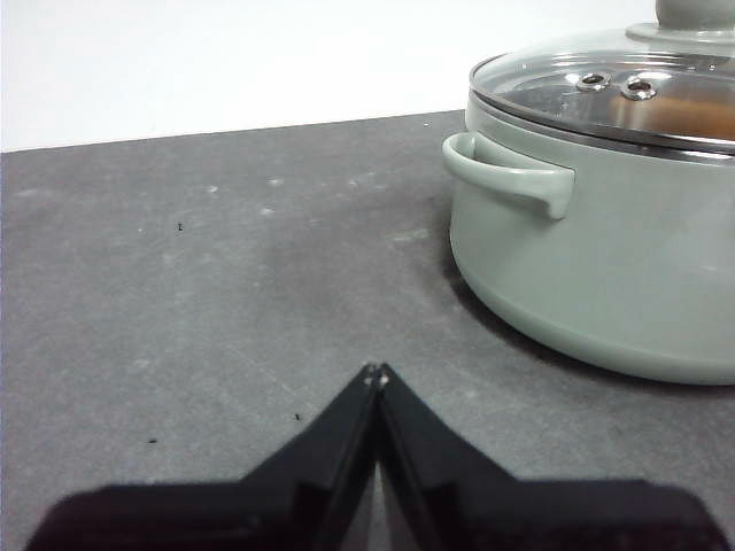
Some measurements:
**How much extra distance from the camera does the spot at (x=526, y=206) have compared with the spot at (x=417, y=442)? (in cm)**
17.0

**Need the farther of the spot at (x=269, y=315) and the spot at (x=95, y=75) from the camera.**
spot at (x=95, y=75)

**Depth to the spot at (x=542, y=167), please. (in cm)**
24.6

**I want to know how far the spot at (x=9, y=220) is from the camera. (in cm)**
48.3

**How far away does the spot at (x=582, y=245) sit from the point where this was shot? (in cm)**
24.8

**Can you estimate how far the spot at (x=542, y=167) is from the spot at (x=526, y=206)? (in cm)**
2.2

